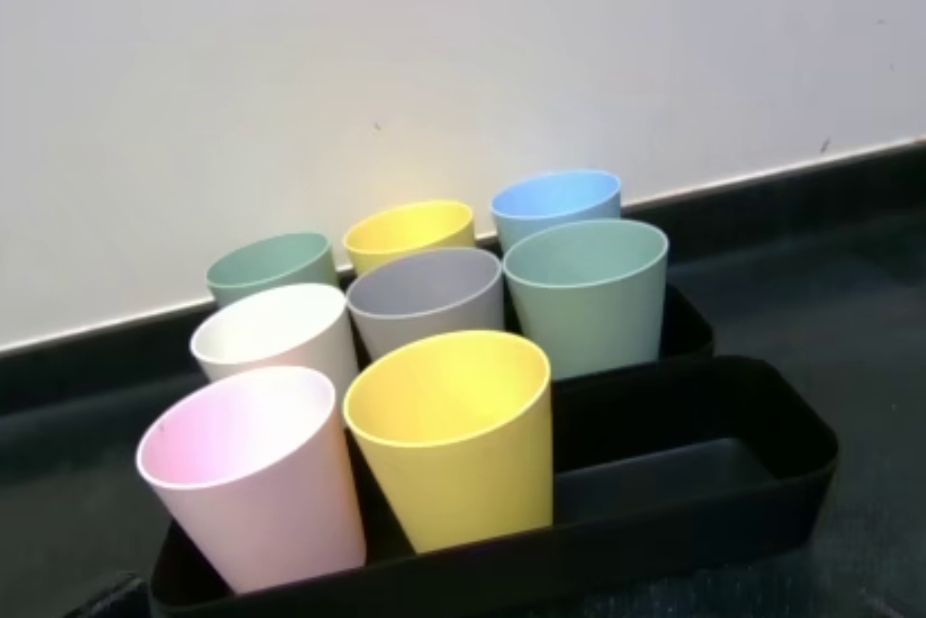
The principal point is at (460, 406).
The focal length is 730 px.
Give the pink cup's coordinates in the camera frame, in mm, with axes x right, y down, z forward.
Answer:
[-68, 22, 245]
